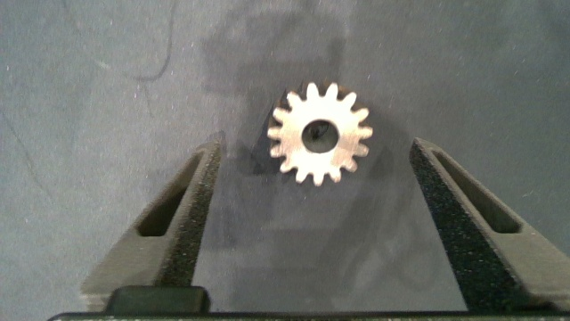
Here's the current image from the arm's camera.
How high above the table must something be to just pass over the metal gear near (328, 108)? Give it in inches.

1.0 inches.

